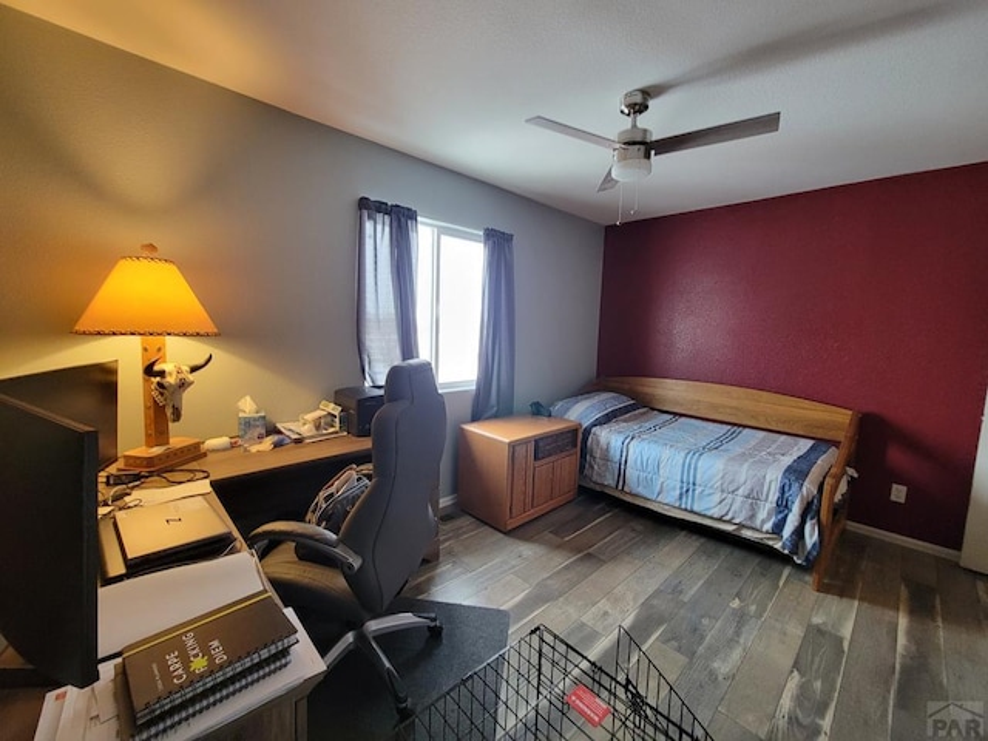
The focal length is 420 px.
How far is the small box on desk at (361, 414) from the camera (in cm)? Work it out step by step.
Opposite edges: (333, 400), (384, 400)
Actual span ≈ 27.3 cm
Span in the image = 384 − 333 = 51 px
Depth = focal length × actual span / span in the image = 420 × 27.3 / 51 = 224.8 cm
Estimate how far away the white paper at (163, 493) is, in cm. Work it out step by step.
Opposite edges: (124, 500), (211, 486)
Actual span ≈ 30.3 cm
Span in the image = √((211 − 124)² + (500 − 486)²) = 88 px
Depth = focal length × actual span / span in the image = 420 × 30.3 / 88 = 144.6 cm
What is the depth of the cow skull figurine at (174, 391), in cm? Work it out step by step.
Opposite edges: (144, 366), (207, 366)
Actual span ≈ 25.2 cm
Span in the image = 207 − 144 = 63 px
Depth = focal length × actual span / span in the image = 420 × 25.2 / 63 = 168.0 cm
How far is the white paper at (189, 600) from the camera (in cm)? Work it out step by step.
Opposite edges: (97, 626), (254, 557)
Actual span ≈ 36.0 cm
Span in the image = √((254 − 97)² + (626 − 557)²) = 171 px
Depth = focal length × actual span / span in the image = 420 × 36.0 / 171 = 88.4 cm
